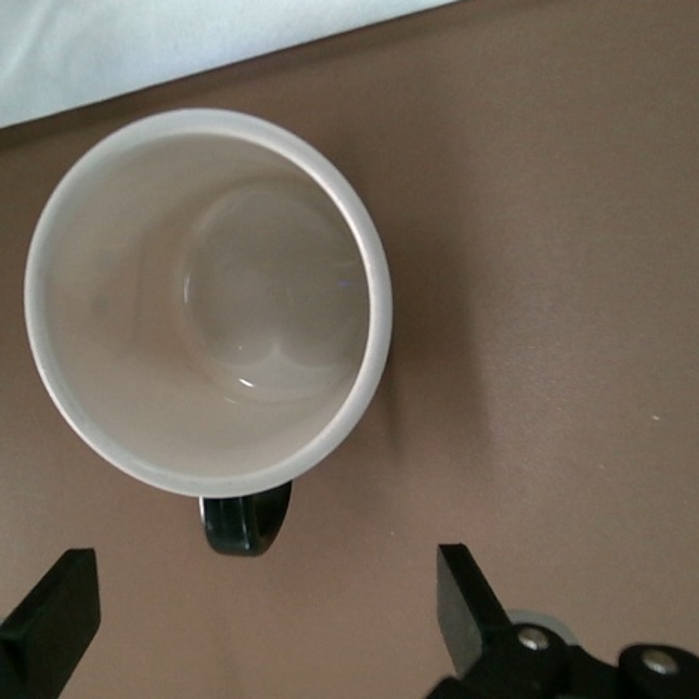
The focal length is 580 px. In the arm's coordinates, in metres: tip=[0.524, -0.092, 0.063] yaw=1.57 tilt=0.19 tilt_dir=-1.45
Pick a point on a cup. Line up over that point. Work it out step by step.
Cup: at (208, 296)
Spot straight below the gripper: (291, 509)
Offset right in the picture ≈ -0.041 m
Offset up in the picture ≈ 0.070 m
Picture right, in the arm's axes = (cos(yaw), sin(yaw)) = (cos(1.57), sin(1.57)) = (0.001, 1.000)
Picture up, in the arm's axes = (-sin(yaw), cos(yaw)) = (-1.000, 0.001)
Move = offset right * picture right + offset up * picture up = -0.041 * (0.001, 1.000) + 0.070 * (-1.000, 0.001) = (-0.070, -0.041) m
Target = tip + move = (0.524, -0.092) + (-0.070, -0.041) = (0.454, -0.133) m
Distance to move = sqrt((-0.070)^2 + (-0.041)^2) = 0.081 m
Lined up to begin with (within 0.02 m)? 0.081 >= 0.02, so no
